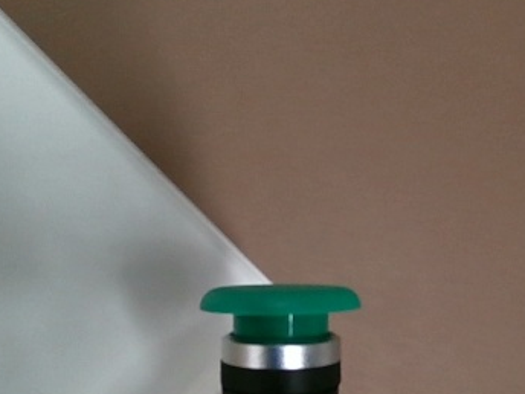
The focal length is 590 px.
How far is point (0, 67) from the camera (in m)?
0.260
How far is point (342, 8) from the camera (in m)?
0.353
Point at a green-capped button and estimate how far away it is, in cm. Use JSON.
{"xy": [272, 315], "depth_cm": 13.5}
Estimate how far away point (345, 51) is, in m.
0.355
